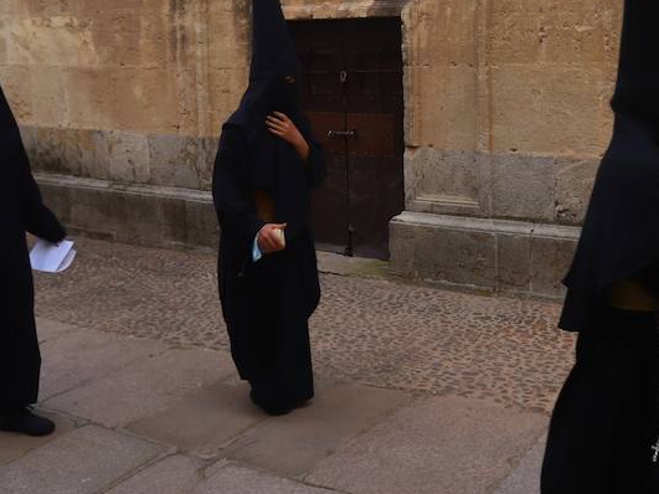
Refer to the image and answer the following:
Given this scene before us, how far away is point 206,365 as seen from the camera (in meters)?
5.25

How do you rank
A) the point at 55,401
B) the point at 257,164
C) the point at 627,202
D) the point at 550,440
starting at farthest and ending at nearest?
the point at 55,401, the point at 257,164, the point at 550,440, the point at 627,202

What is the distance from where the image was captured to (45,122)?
9.56m

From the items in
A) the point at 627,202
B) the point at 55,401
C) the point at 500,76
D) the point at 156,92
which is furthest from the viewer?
the point at 156,92

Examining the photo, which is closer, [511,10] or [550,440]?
[550,440]

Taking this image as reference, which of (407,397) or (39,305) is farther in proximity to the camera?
(39,305)

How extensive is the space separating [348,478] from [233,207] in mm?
1380

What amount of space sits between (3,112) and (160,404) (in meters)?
1.72

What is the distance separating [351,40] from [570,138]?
2314 mm

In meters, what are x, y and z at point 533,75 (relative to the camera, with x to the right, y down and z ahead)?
(1.54, -1.31, 5.76)

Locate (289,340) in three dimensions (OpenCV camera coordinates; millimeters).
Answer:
(-163, 461, 4369)

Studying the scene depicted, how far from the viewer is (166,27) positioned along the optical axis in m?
8.08

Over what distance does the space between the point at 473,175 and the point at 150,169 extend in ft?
12.2

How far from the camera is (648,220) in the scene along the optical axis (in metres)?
2.05

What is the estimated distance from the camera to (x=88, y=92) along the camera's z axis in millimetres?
9004

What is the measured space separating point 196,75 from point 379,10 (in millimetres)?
2161

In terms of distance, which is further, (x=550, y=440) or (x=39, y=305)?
(x=39, y=305)

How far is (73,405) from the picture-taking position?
4.86m

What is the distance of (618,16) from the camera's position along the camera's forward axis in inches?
206

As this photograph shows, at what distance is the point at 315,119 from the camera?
7.49 m

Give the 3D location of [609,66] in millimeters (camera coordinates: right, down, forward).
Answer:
(2021, -1301, 5335)

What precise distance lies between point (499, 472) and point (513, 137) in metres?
3.11

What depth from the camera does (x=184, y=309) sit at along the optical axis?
6467mm
